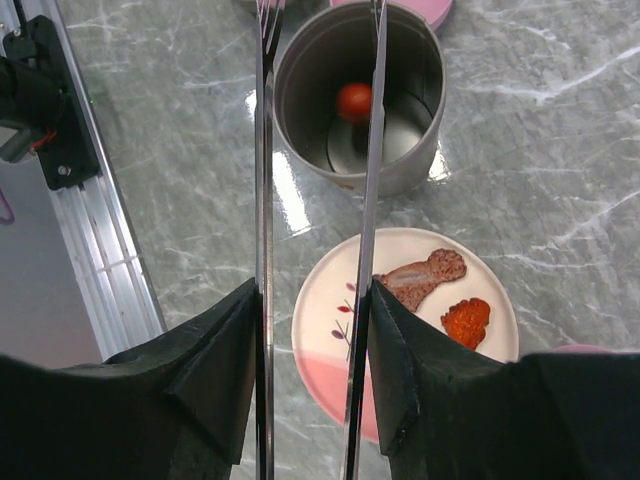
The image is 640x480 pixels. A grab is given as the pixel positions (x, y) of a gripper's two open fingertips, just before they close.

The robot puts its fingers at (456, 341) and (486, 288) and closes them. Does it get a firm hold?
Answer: Yes

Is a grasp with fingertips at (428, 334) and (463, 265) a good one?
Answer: No

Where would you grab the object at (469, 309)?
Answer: [[433, 330], [499, 299]]

